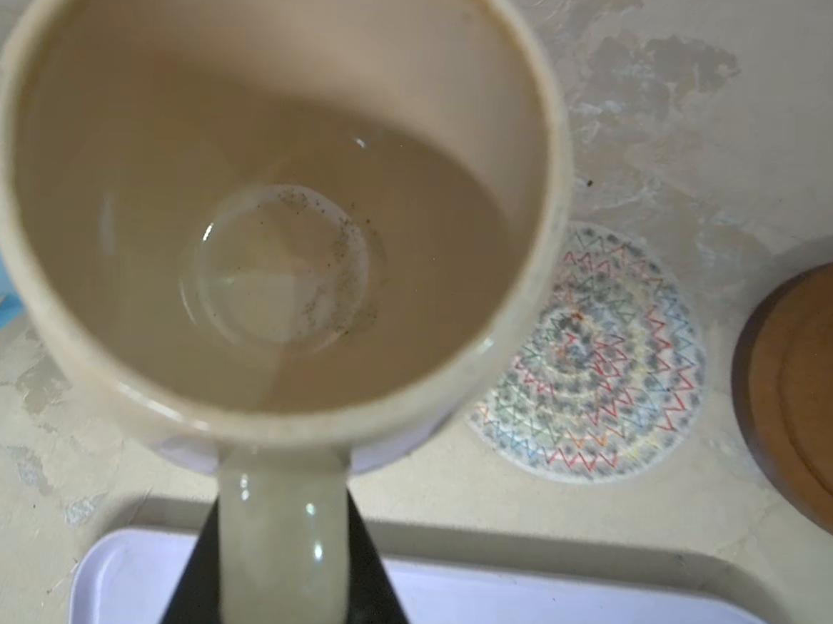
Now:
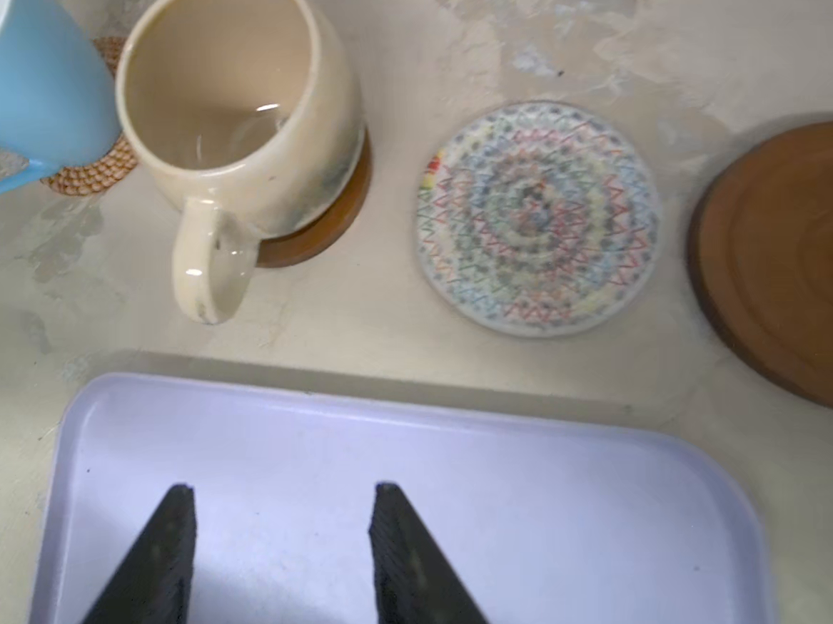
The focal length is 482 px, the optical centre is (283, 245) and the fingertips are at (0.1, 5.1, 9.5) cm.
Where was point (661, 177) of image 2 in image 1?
[701, 303]
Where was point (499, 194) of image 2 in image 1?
[534, 324]
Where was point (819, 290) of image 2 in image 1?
out of view
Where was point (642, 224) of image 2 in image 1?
[687, 362]
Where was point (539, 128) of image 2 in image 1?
[573, 250]
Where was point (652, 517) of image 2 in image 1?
out of view
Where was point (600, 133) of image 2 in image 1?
[638, 258]
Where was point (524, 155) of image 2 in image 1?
[558, 280]
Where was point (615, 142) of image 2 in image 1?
[654, 270]
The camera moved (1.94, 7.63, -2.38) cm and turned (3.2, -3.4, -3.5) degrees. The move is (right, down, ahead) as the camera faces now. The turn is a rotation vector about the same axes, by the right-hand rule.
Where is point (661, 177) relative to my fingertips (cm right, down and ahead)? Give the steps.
Same point in image 1: (701, 303)
Lens distortion: small
Corrected for the turn = (701, 303) rotated by (-3.2, 3.4, 3.5) degrees = (753, 363)
Parallax in y = 363 - 177 = 186 px
Pixels from centre = 363 - 245 = 118 px
Depth = (focal length · move down - pixels from centre · move ahead) / parallax = (482 · 7.63 - 118 · (-2.38)) / 186 = (3677.66 - (-280.84)) / 186 = 3958.5 / 186 = 21.3 cm
Right of the camera ≈ 16.8 cm
Down from the camera ≈ -2.8 cm
From the fingertips = (right, down, depth) - fingertips = (16.8, -2.8, 21.3) - (0.1, 5.1, 9.5) = (16.7, -7.9, 11.8) cm
If I closed now, would that point be between the fingertips? no
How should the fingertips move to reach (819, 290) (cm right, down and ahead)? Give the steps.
Same point in image 1: out of view, so can't triangulate
Estimated depth ≈ 19.0 cm
Right of the camera ≈ 21.3 cm
Down from the camera ≈ 1.7 cm
From the fingertips = (right, down, depth) - fingertips = (21.3, 1.7, 19.0) - (0.1, 5.1, 9.5) = (21.2, -3.4, 9.5) cm
If I closed now, would that point be between the fingertips? no
